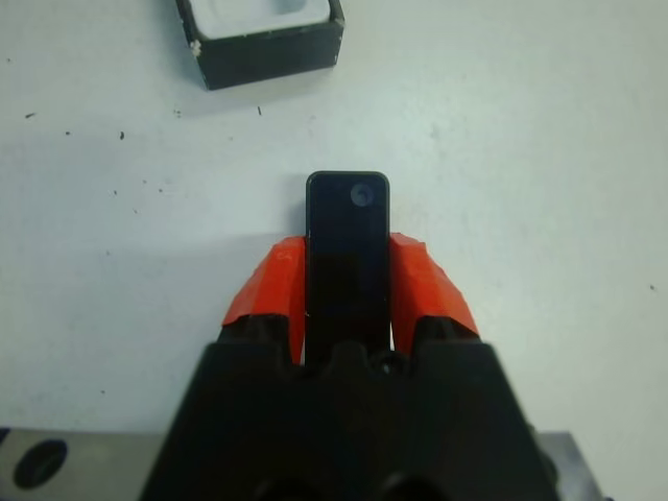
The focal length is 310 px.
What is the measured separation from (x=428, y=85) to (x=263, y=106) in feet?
0.216

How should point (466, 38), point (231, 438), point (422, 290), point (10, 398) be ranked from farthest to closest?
point (466, 38) → point (10, 398) → point (422, 290) → point (231, 438)

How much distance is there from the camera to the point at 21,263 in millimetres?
102

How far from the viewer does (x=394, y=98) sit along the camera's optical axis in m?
0.122

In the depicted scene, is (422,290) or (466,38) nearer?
(422,290)

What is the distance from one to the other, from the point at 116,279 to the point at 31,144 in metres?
0.054

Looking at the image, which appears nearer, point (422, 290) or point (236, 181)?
point (422, 290)

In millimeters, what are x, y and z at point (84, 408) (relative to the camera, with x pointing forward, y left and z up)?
(106, 90, -48)

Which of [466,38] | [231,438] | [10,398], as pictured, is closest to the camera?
[231,438]

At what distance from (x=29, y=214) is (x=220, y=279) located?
0.066 meters

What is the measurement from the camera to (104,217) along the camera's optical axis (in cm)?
10.6

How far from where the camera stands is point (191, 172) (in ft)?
0.364

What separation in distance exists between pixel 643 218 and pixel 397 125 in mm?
122

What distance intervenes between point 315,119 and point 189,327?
0.089 meters

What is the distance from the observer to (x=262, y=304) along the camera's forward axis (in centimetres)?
7.6

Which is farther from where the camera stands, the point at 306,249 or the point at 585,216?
the point at 585,216

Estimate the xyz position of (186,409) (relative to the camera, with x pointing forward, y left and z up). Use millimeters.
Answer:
(49, 25, -22)

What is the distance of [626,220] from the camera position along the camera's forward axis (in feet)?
0.455

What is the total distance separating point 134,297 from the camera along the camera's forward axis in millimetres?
108

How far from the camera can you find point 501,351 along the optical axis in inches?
5.12

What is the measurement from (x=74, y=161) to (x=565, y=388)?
21.1cm

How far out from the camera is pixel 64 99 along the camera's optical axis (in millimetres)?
104

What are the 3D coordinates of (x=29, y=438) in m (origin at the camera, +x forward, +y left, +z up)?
(0.102, 0.107, -0.058)
